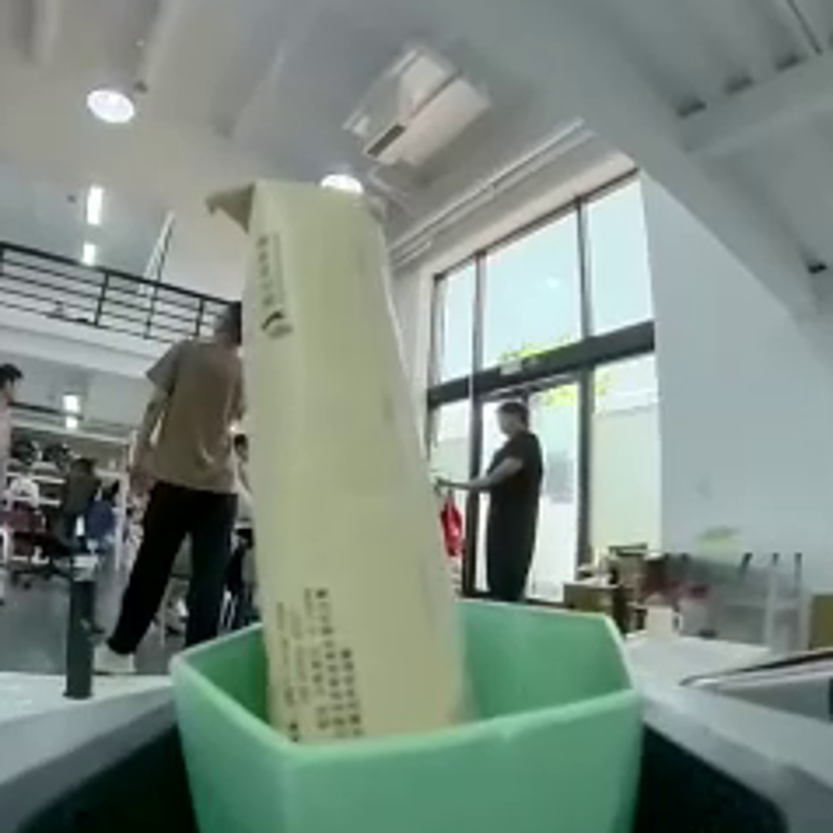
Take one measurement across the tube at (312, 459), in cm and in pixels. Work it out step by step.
Real size: about 3.5 cm
Opposite edges: (251, 466), (421, 448)
Size in the image = sqrt((421 - 251)^2 + (466 - 448)^2) = 171 px
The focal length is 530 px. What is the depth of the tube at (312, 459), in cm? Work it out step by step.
Distance from the camera = focal length * real size / size in the image = 530 * 3.5 / 171 = 10.8 cm
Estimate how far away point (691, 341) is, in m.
3.783
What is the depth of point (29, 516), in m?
4.518
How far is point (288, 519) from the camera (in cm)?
9.9
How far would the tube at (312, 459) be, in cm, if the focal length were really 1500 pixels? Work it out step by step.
Distance from the camera = focal length * real size / size in the image = 1500 * 3.5 / 171 = 30.7 cm
